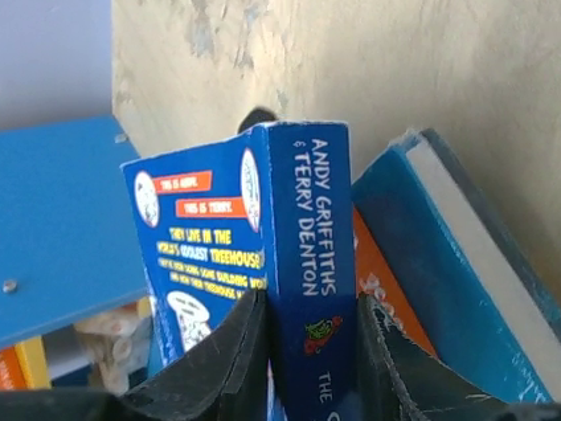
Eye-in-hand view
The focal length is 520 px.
The real-world distance between the blue book seen at x=311, y=313 and the spot at x=371, y=142 is approximately 5 inches.
The distance between the lens and the blue book seen at x=311, y=313 is 5 inches.
The camera's distance to the spot at x=278, y=325 comes out to 5 inches.
